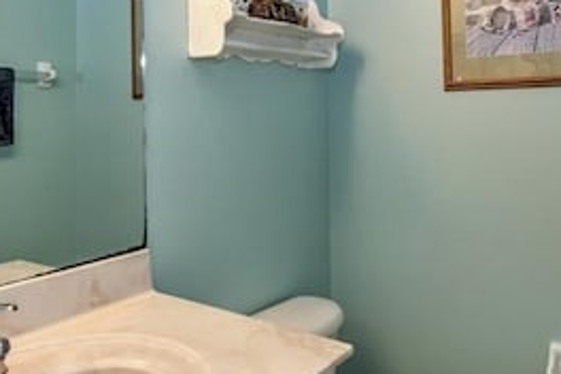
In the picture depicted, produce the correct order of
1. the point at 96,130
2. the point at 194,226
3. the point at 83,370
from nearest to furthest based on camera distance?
1. the point at 83,370
2. the point at 96,130
3. the point at 194,226

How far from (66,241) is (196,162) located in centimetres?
37

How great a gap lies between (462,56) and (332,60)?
38 centimetres

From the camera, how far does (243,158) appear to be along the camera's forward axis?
1521 mm

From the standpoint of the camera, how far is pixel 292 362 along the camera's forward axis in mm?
946

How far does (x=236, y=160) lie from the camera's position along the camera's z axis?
1.50 meters

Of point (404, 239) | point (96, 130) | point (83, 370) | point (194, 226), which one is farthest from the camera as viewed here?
point (404, 239)

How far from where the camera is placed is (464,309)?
1.67 meters

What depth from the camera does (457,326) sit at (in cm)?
169

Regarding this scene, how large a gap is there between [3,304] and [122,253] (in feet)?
1.10

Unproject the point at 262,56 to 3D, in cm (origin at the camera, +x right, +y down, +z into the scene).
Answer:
(-5, -36, 146)

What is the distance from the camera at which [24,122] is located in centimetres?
107

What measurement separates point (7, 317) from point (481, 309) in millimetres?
1224

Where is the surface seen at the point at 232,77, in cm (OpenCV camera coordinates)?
(-13, -30, 146)

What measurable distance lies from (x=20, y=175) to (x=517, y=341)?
4.38 feet

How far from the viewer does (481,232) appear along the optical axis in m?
1.59

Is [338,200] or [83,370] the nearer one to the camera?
[83,370]

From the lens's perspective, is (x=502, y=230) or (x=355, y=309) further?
(x=355, y=309)

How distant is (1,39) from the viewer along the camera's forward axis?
1009 mm

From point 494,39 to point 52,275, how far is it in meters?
1.24

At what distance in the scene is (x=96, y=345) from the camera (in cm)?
103

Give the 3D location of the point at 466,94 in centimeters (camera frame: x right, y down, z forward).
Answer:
(53, -27, 155)

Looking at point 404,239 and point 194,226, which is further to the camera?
point 404,239
